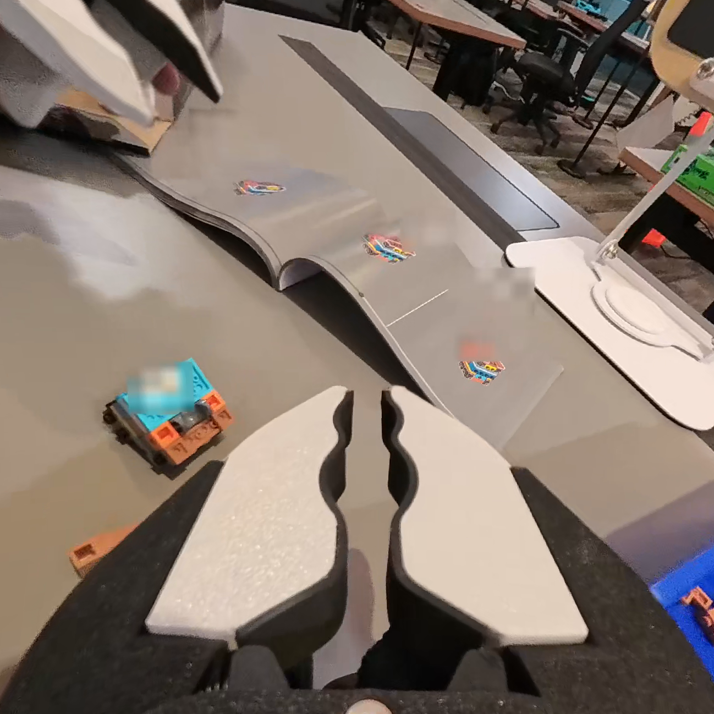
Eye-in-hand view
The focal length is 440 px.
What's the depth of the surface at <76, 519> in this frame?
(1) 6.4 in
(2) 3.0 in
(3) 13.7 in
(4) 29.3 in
(1)
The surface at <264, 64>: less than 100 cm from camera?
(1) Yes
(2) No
(1)
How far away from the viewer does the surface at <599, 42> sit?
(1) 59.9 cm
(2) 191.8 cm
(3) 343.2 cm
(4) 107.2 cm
(3)
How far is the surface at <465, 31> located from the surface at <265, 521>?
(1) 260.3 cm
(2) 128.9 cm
(1)
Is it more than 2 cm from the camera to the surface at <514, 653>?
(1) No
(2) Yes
(2)
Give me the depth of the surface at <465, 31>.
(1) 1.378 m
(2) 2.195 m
(2)
